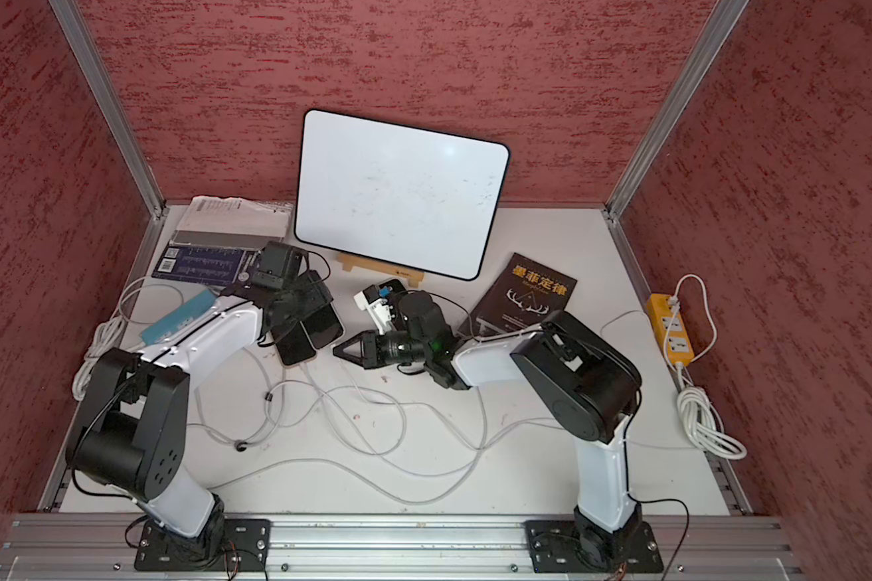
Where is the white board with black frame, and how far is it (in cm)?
(417, 198), 98.2 cm
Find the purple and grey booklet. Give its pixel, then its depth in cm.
(214, 236), 111.9 cm
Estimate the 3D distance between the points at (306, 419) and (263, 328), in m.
0.298
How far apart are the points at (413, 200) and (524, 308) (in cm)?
32.4
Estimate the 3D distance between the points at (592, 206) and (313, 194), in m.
0.749
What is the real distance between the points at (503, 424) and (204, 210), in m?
0.832
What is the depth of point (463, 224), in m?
0.966
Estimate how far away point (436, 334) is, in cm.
78.0
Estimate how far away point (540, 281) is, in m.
1.055
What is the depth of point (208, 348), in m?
0.543
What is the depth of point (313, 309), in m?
0.837
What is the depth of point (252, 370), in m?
0.956
